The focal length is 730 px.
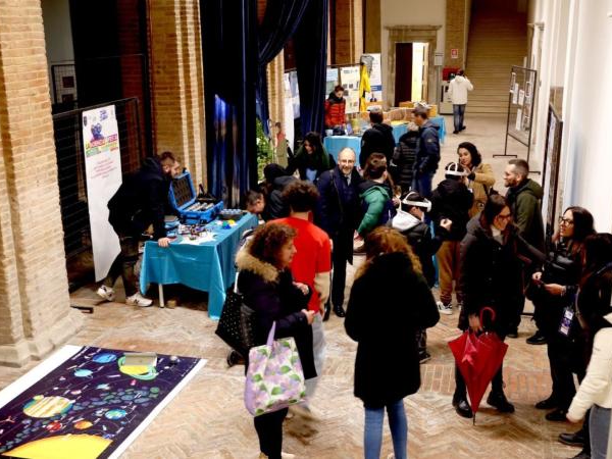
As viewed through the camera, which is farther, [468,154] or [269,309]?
[468,154]

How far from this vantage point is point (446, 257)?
7.68 m

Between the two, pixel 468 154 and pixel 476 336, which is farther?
pixel 468 154

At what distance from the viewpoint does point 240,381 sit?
20.9 feet

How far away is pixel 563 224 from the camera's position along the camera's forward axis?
209 inches

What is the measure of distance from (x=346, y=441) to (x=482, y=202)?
12.3ft

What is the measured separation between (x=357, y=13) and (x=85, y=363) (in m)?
15.8

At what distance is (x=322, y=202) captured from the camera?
24.4 ft

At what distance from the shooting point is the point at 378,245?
14.4ft

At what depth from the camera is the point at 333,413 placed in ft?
19.1

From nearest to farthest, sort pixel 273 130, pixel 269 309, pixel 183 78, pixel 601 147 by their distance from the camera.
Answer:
pixel 269 309 < pixel 601 147 < pixel 183 78 < pixel 273 130

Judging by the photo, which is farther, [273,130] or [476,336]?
[273,130]

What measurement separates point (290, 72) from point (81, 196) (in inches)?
204

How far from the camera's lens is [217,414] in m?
5.84

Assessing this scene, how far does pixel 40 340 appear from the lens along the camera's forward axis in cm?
680

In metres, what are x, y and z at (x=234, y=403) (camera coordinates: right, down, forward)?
(-0.59, 1.43, 6.01)

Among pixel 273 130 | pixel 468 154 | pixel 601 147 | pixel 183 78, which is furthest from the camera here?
pixel 273 130

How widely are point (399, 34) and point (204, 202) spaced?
54.0 feet

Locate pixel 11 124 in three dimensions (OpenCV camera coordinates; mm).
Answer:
(-2515, -894, 6267)

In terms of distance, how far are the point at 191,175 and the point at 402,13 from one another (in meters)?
15.6

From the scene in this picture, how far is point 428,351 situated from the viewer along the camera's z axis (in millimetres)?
6897

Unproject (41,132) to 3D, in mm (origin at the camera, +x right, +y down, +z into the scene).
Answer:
(-2418, -890, 6696)

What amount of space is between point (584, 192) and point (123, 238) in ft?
15.6
